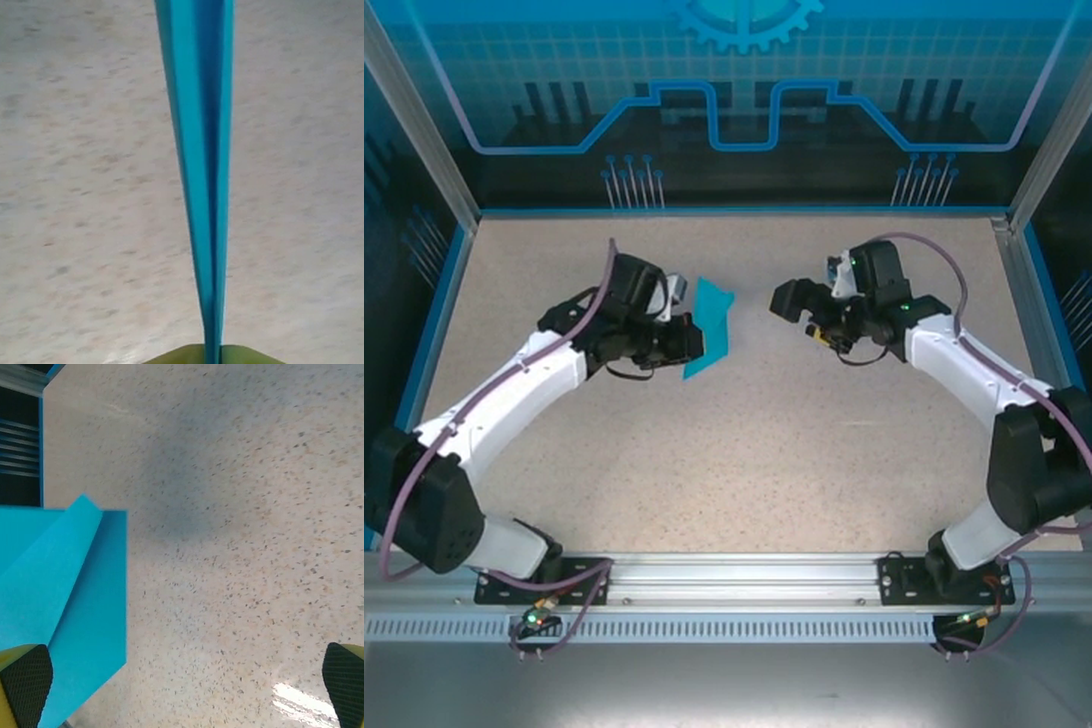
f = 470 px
Q1. Is the teal-blue sheet at pixel [199, 127] or the point at [29, 34] the nearer one?
A1. teal-blue sheet at pixel [199, 127]

Q2. Is the point at [320, 204] or the point at [86, 6] the nearer one?
A2. point at [86, 6]

Q3. Is the point at [142, 109] or the point at [272, 157] the nearer one?
A3. point at [142, 109]

Q4. Is the point at [148, 273] or the point at [310, 252] the nearer one?
A4. point at [148, 273]

Q5. Give me the direct distance from the teal-blue sheet at pixel [199, 127] to the point at [272, 157]. Use cm. Digits only.
A5. 27.2

